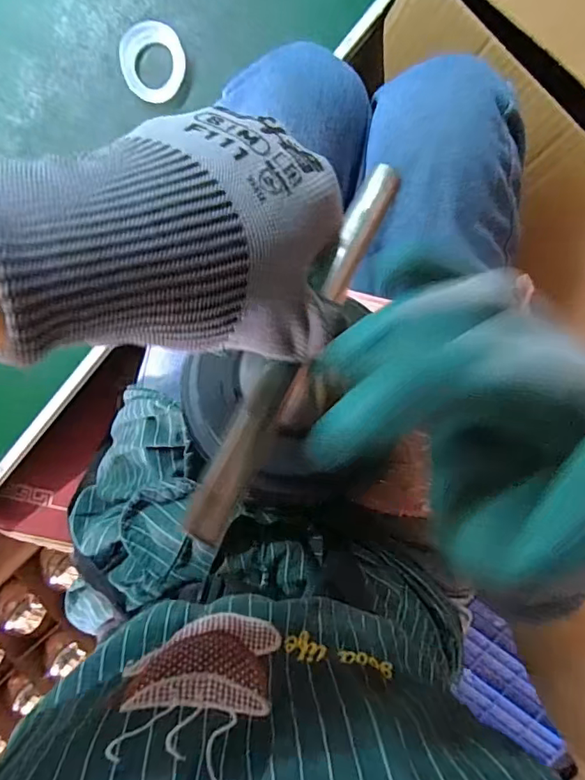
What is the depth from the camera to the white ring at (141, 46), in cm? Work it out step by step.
Edges: (152, 20), (152, 105)
Actual size parallel to the image plane ≈ 7.5 cm
Apparent size = 105 - 20 = 85 px
Focal length ≈ 510 px
Distance = focal length * actual size / apparent size = 510 * 7.5 / 85 = 45.0 cm
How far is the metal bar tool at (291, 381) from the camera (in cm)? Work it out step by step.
Edges: (399, 178), (198, 540)
Actual size parallel to the image plane ≈ 18.3 cm
Apparent size = sqrt((399 - 198)^2 + (540 - 178)^2) = 414 px
Distance = focal length * actual size / apparent size = 510 * 18.3 / 414 = 22.5 cm
